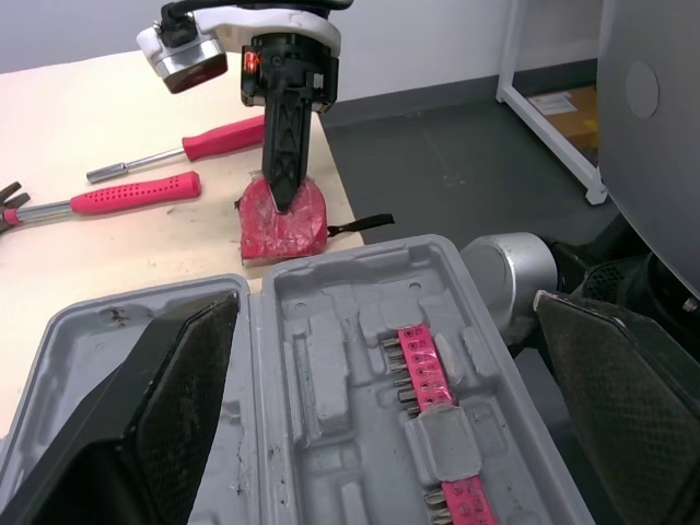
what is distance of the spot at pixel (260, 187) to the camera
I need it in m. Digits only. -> 0.280
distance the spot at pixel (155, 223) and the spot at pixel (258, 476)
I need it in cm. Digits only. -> 22.6
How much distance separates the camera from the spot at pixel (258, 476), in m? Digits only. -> 0.189
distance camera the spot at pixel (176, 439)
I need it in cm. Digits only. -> 6.5
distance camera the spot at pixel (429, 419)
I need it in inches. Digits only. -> 7.7
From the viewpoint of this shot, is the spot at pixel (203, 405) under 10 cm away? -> Yep.
